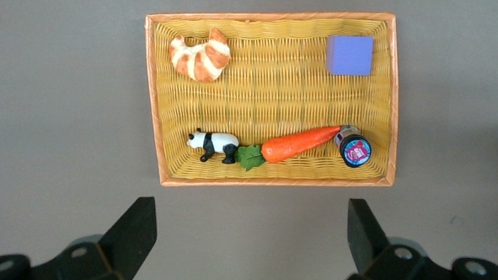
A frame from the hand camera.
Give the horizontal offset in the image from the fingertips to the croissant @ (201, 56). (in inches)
4.2 in left

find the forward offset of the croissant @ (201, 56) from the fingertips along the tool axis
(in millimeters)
377 mm

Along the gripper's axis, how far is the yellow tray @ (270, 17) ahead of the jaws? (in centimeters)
36.4 cm

